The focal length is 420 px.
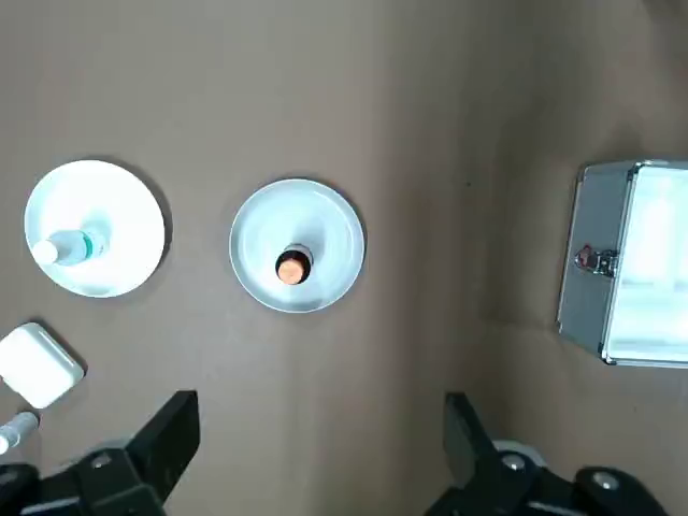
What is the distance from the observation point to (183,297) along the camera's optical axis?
59.3cm

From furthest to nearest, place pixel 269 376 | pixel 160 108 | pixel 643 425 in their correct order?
1. pixel 643 425
2. pixel 269 376
3. pixel 160 108

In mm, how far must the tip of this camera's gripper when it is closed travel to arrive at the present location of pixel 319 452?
540

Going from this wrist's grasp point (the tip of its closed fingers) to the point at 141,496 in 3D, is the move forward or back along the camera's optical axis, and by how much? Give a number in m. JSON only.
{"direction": "back", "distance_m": 0.077}

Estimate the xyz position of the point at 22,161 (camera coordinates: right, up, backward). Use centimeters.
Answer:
(-43.5, 13.7, -55.5)

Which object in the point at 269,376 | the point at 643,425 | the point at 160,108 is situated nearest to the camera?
the point at 160,108

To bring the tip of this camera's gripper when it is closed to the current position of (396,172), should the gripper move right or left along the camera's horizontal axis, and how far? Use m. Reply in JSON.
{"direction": "right", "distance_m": 0.078}

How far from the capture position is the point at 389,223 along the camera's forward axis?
59.0 cm

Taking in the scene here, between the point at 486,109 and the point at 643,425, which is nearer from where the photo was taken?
the point at 486,109

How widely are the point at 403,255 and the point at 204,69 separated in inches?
14.46

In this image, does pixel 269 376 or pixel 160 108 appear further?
pixel 269 376

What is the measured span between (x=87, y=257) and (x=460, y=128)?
52.8 centimetres

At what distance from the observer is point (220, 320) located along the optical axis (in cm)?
60.0

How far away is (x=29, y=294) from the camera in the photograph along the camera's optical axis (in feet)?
1.911

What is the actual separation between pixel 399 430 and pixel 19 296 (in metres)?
0.584

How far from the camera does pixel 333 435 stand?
2.087ft

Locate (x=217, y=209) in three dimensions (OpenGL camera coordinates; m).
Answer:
(-0.177, 0.076, -0.576)

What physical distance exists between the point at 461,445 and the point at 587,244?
53.1 cm

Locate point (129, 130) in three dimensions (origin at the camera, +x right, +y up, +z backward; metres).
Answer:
(-0.290, 0.179, -0.554)

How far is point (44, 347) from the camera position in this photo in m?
0.570

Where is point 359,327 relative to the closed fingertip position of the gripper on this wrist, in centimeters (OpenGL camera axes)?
(2.8, -4.2, -45.5)

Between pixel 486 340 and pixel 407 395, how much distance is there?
144mm

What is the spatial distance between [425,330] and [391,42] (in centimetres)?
40.3

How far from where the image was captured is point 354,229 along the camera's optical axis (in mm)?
579

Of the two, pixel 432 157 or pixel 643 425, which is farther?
pixel 643 425

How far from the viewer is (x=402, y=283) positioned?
0.604 meters

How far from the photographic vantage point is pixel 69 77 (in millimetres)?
541
